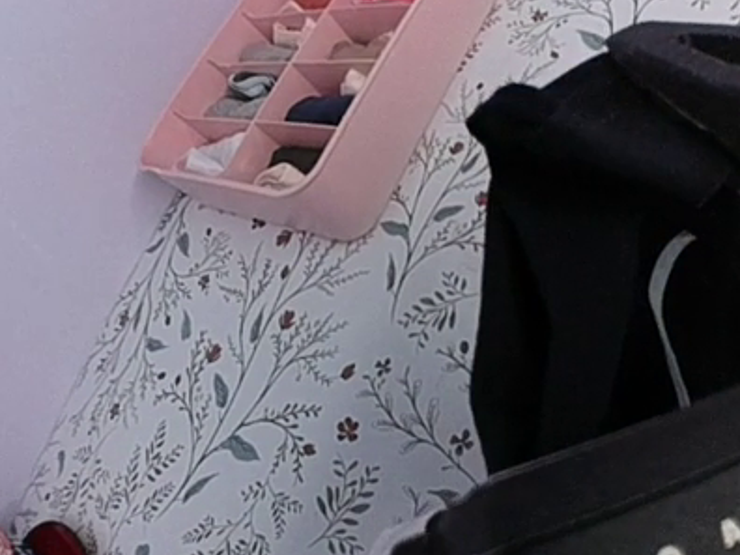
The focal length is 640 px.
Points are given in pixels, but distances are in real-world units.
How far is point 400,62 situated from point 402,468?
26.5 centimetres

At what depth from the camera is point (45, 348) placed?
1.826ft

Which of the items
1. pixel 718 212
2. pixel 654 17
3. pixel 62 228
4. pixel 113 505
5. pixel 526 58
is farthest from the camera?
pixel 62 228

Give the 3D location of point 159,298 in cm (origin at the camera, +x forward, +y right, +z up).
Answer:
(56.2, -19.2, -1.8)

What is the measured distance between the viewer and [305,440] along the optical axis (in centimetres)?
40.7

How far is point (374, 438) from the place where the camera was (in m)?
0.38

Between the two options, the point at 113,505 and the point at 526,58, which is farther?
the point at 113,505

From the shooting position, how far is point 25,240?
517mm

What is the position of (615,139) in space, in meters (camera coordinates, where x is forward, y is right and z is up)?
(0.102, 0.042, 0.024)

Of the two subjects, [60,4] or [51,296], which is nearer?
[60,4]

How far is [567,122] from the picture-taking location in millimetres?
106

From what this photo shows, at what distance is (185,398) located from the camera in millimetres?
486

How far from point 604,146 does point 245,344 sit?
1.322 ft

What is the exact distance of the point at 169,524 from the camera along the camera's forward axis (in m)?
0.44

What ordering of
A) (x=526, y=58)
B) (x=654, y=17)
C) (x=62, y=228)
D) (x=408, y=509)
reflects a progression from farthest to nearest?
(x=62, y=228), (x=526, y=58), (x=654, y=17), (x=408, y=509)

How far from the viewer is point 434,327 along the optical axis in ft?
1.28

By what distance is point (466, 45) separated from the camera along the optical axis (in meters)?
0.48

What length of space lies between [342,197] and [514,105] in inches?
12.09

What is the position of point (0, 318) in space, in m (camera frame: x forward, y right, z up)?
(0.516, -0.337, -0.036)

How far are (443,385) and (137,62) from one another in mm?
412

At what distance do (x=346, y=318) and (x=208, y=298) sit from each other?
0.15 m

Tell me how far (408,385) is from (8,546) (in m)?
0.37

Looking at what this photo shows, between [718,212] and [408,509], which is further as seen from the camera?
[408,509]
